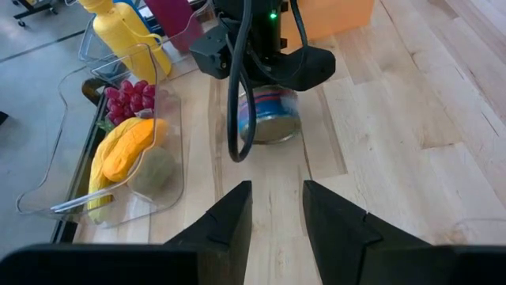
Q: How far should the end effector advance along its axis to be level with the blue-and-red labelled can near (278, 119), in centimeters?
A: The blue-and-red labelled can near (278, 119) lies ahead of the gripper tips, along the gripper axis, by 18.8cm.
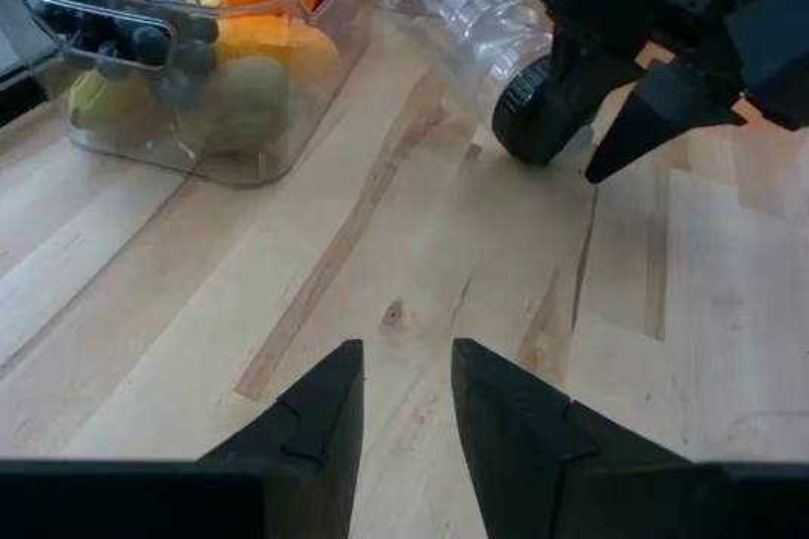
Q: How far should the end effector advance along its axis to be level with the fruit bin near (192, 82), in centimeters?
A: The fruit bin near (192, 82) lies ahead of the gripper tips, along the gripper axis, by 16.7cm.
